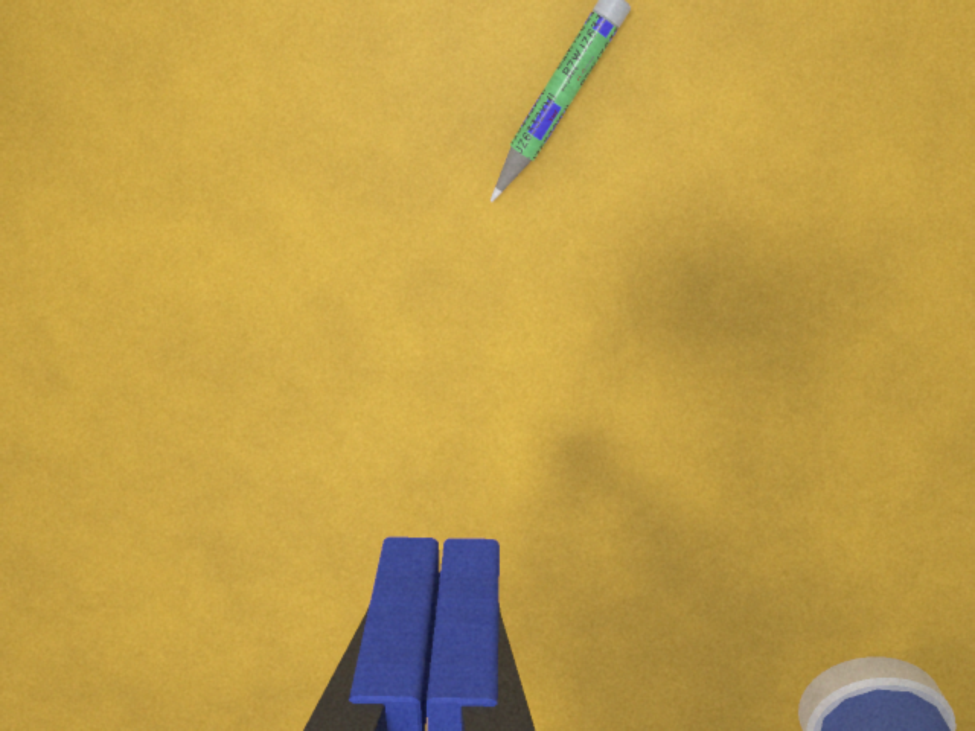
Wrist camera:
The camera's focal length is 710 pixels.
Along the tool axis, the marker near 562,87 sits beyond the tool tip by 10.2 inches.
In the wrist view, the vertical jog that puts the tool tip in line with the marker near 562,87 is 2.1 inches up.
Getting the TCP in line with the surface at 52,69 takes 8.9 inches left and 2.2 inches up.
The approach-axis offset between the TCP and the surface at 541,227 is 10.4 inches.
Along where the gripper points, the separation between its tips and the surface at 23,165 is 11.5 inches.
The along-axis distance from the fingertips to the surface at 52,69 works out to 11.6 inches.
